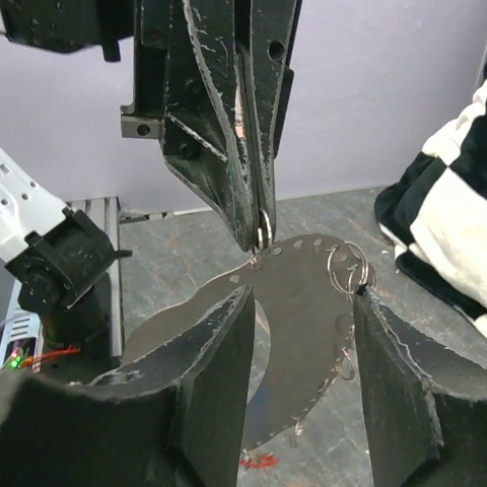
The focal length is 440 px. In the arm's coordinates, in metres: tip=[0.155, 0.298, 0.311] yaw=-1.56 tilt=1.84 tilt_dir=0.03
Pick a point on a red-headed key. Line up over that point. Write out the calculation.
Red-headed key: pixel (259, 462)
Spot straight below the gripper: below the picture
Gap right in the picture ≈ -0.023 m
Gap up in the picture ≈ 0.102 m
Picture right, in the arm's axes = (cos(yaw), sin(yaw)) = (cos(-1.56), sin(-1.56)) = (0.011, -1.000)
Picture up, in the arm's axes = (-sin(yaw), cos(yaw)) = (1.000, 0.011)
Move = gap right * picture right + gap up * picture up = -0.023 * (0.011, -1.000) + 0.102 * (1.000, 0.011) = (0.102, 0.024) m
Goal = tip + move = (0.155, 0.298) + (0.102, 0.024) = (0.257, 0.322) m
Distance to move = sqrt(0.102^2 + 0.024^2) = 0.105 m
Lined up before moving (within 0.02 m)? 0.105 >= 0.02, so no
